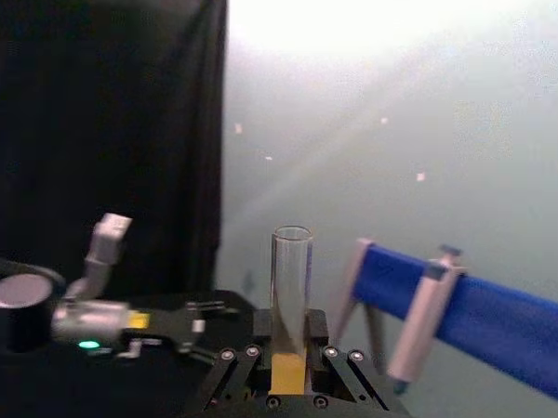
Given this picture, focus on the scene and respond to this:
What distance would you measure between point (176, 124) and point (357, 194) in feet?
2.074

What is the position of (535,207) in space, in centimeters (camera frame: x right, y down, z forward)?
(28.0, -0.2, 40.3)

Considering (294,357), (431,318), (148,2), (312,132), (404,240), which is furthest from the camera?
(148,2)

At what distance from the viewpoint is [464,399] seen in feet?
1.535

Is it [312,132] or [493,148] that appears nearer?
[493,148]

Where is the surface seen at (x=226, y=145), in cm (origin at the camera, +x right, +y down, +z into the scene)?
(-15.8, -19.1, 109.4)

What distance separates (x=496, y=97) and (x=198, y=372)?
1.933ft

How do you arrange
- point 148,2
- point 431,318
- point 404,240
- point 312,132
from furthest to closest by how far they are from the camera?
point 148,2
point 312,132
point 404,240
point 431,318

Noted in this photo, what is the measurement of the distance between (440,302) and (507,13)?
350mm

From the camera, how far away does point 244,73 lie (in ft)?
3.284

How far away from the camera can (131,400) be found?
0.518 metres

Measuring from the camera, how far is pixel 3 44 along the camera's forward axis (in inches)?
32.25

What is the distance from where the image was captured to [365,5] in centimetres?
62.1

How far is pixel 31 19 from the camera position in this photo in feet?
2.756

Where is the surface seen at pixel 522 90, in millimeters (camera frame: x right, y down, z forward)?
(276, -135, 415)

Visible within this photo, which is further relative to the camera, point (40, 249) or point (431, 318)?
point (40, 249)

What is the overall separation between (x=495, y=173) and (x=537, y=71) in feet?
0.384

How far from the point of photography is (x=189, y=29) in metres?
1.034

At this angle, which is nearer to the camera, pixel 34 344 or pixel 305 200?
pixel 34 344

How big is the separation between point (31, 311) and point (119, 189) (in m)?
0.614

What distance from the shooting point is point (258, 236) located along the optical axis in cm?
92.7

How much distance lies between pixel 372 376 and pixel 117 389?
0.535m

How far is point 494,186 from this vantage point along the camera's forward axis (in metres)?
0.440
